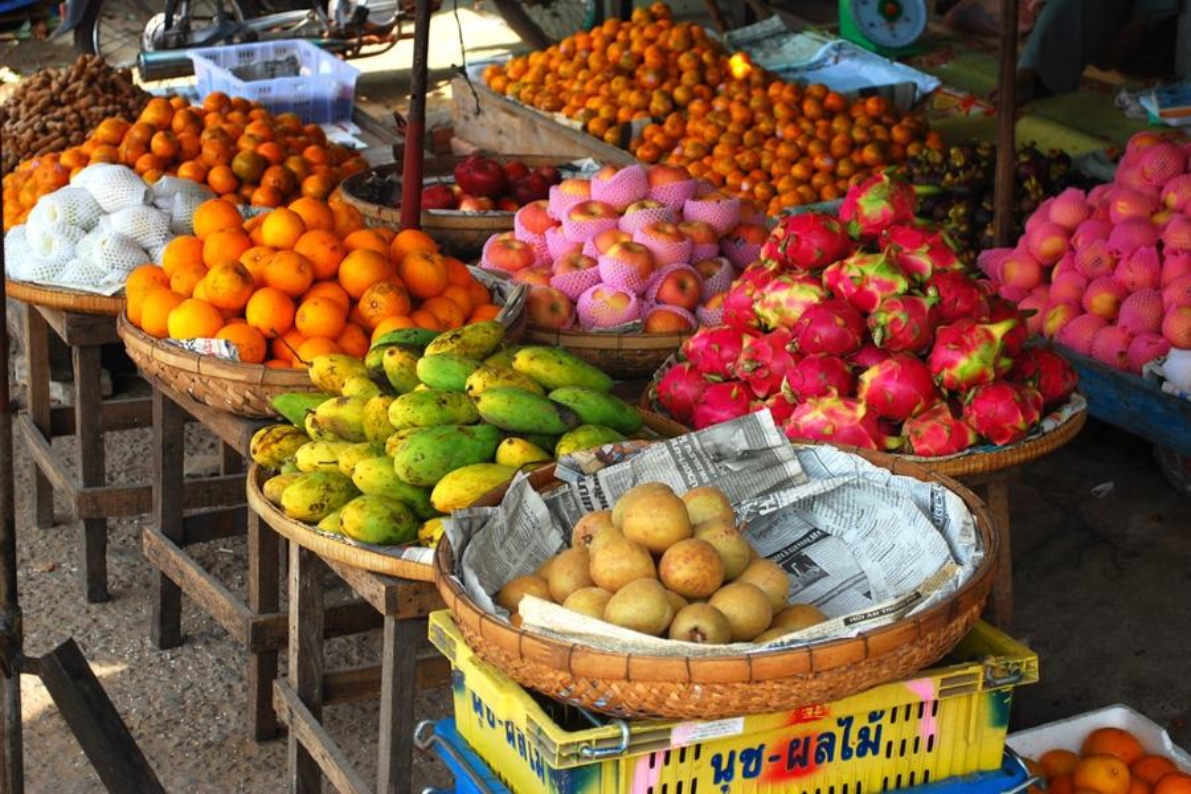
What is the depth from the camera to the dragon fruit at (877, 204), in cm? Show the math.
Opposite edges: (841, 222), (914, 189)
Real size across the view ~ 16.0 cm
Apparent size = sqrt((914 - 841)**2 + (222 - 189)**2) = 80 px
Focal length ~ 1390 px
Distance = focal length * real size / apparent size = 1390 * 16.0 / 80 = 278.0 cm
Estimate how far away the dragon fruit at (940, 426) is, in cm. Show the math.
Opposite edges: (907, 451), (964, 420)
Real size across the view ~ 11.6 cm
Apparent size = sqrt((964 - 907)**2 + (451 - 420)**2) = 65 px
Distance = focal length * real size / apparent size = 1390 * 11.6 / 65 = 248.1 cm
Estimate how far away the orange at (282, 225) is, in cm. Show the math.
Opposite edges: (259, 228), (306, 228)
Real size across the view ~ 10.1 cm
Apparent size = 306 - 259 = 47 px
Distance = focal length * real size / apparent size = 1390 * 10.1 / 47 = 298.7 cm
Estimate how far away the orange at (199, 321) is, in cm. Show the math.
Opposite edges: (167, 319), (224, 319)
Real size across the view ~ 11.6 cm
Apparent size = 224 - 167 = 57 px
Distance = focal length * real size / apparent size = 1390 * 11.6 / 57 = 282.9 cm
